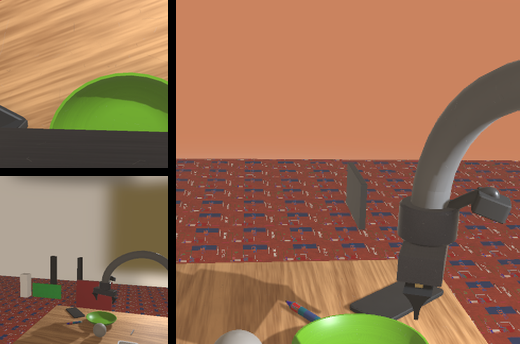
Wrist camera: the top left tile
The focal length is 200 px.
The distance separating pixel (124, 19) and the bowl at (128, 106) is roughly 9.9 centimetres.
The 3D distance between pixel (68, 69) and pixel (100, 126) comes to 7.9 centimetres.
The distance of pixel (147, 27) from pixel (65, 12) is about 8.9 centimetres.
